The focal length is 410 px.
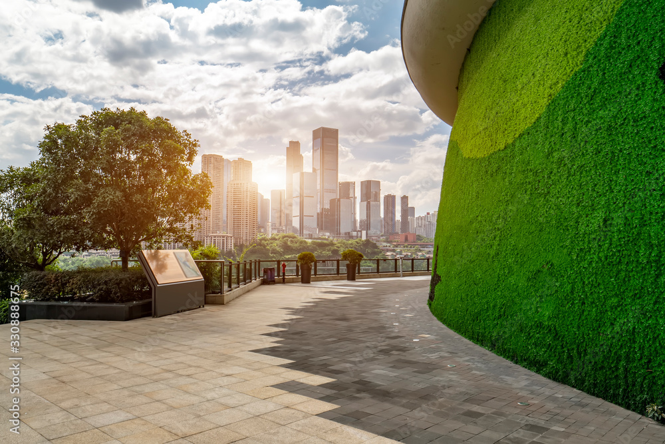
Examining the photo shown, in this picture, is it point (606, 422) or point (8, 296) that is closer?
point (606, 422)

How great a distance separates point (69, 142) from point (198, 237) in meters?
6.13

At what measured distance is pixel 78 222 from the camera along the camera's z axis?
12.2 m

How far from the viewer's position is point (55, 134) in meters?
12.5

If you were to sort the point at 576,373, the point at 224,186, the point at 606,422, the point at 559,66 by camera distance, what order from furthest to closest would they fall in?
the point at 224,186
the point at 559,66
the point at 576,373
the point at 606,422

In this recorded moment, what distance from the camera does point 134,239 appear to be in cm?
1430

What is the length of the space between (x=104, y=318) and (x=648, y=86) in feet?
34.8

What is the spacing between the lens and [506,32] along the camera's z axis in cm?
752

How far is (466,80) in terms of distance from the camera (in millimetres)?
9789

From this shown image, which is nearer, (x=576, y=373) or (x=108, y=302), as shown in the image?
(x=576, y=373)

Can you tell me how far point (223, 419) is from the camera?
3805 mm

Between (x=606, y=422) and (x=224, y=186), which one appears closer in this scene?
(x=606, y=422)

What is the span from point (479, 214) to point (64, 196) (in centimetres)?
1197

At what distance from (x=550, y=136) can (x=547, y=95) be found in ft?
2.14

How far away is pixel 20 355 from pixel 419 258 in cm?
2480

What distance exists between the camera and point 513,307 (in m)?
6.01

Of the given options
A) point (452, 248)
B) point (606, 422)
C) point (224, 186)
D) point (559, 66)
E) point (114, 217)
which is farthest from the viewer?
point (224, 186)

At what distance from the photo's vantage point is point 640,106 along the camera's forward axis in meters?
4.36

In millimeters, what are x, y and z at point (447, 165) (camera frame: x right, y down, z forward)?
(3006, -1481, 10656)

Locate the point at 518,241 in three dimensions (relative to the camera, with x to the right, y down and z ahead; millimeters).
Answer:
(2794, 300, 6113)

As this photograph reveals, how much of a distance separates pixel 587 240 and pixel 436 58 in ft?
23.5

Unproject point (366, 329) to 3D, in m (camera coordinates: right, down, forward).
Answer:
(0.72, 2.25, 8.55)

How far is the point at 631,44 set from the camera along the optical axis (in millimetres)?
4586
